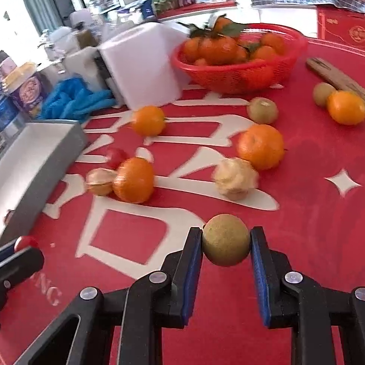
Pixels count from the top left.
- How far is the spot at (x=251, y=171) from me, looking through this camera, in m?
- Roughly 0.155 m from the viewpoint.
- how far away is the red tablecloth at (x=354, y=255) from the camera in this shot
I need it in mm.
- Around 112 mm.
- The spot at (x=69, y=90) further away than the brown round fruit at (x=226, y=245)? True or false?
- true
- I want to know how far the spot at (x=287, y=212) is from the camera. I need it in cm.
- Depth: 14.9 cm.
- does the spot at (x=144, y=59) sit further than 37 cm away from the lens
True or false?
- false
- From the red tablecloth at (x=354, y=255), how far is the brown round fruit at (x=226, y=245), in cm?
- roughly 9.0 cm
